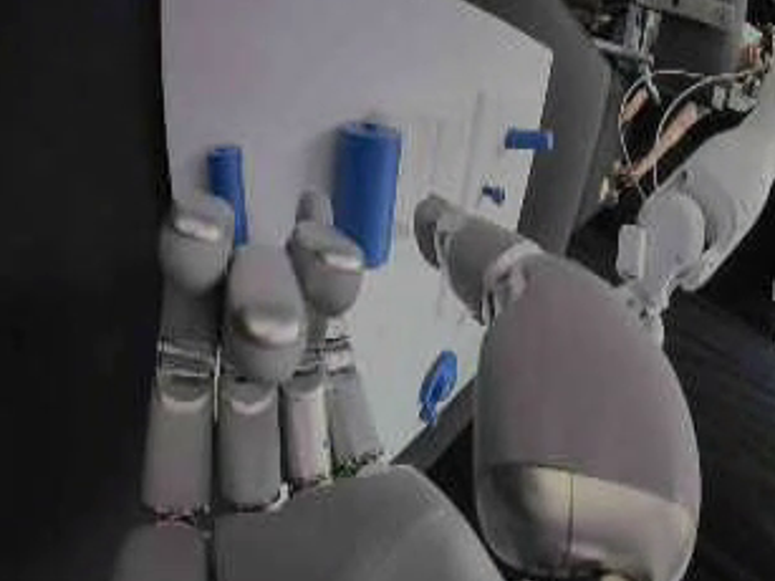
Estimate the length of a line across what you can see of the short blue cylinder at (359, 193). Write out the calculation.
Real size ≈ 3.1 cm
Opposite edges: (335, 191), (395, 196)
Apparent size = sqrt((395 - 335)^2 + (196 - 191)^2) = 60 px
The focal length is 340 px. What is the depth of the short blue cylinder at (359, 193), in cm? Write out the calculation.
Depth = focal length * real size / apparent size = 340 * 3.1 / 60 = 17.6 cm
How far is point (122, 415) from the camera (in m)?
0.14
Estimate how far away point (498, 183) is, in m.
0.32
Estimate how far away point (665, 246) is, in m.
0.39
